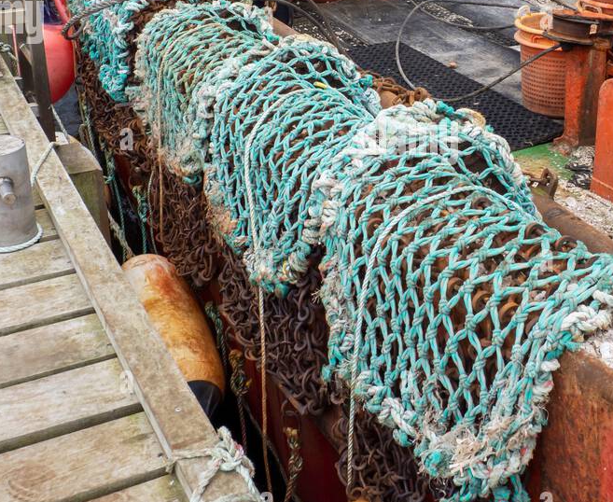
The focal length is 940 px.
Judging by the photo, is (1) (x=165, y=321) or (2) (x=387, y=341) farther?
(1) (x=165, y=321)

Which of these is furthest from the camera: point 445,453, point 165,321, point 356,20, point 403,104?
point 356,20

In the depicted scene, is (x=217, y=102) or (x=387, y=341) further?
(x=217, y=102)

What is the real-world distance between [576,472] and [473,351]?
38 centimetres

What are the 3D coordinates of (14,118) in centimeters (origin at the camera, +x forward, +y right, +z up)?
(448, -134, 62)

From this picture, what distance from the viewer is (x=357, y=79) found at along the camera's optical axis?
3.83 metres

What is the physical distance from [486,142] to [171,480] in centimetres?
139

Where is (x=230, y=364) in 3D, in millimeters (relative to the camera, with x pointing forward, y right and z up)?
(4378, -337, -511)

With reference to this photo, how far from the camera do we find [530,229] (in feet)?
8.15

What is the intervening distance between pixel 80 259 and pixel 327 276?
933mm

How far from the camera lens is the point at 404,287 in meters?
2.52

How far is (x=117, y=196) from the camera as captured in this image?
6.04 meters

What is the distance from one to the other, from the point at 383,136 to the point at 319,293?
1.74 feet

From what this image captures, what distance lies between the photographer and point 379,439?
9.21 feet

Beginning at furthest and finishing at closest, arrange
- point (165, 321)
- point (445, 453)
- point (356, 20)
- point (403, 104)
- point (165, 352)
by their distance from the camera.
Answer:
point (356, 20) > point (165, 321) > point (403, 104) > point (165, 352) > point (445, 453)

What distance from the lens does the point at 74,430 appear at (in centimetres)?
261

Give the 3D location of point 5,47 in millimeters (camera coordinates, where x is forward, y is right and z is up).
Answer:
(5715, -1776, 1213)

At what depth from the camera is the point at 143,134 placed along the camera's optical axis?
5131 mm

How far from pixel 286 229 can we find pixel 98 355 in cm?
73

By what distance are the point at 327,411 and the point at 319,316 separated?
0.32 m

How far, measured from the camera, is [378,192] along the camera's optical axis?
8.92 feet

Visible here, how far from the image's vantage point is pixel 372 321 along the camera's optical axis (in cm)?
264

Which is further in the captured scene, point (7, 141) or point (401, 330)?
point (7, 141)
